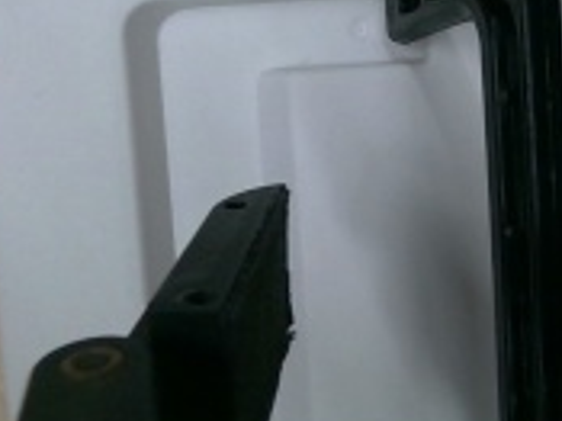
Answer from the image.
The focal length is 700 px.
Work out how far the black handle at <531, 236> is from the camera's viewpoint. [cm] Answer in a sentence.
Answer:
The black handle at <531, 236> appears at a camera distance of 7 cm.
Camera distance of the point at <52, 14>? [cm] Answer in a sentence.
Answer:
In this image, the depth of the point at <52, 14> is roughly 15 cm.
From this vantage point, how far off is the point at <293, 40>? [cm] Answer in a sentence.
Answer:
The image puts the point at <293, 40> at a depth of 14 cm.
What is the distance between the camera and the point at <88, 126>? [cm] Answer in a sentence.
Answer:
Seen from the camera, the point at <88, 126> lies at a depth of 15 cm.
